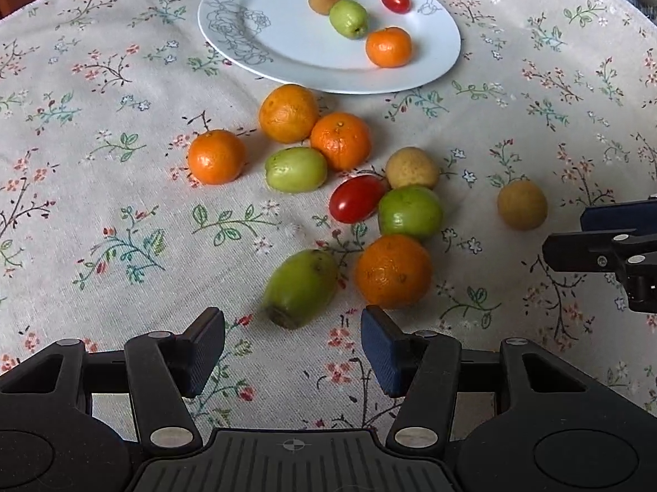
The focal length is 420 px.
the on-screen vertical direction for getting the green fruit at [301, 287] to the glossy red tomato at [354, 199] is up
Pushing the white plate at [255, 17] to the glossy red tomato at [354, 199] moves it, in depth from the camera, closer
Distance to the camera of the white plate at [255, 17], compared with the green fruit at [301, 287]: farther.
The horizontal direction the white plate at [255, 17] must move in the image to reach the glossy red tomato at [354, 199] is right.
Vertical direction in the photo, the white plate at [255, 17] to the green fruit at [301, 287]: down.
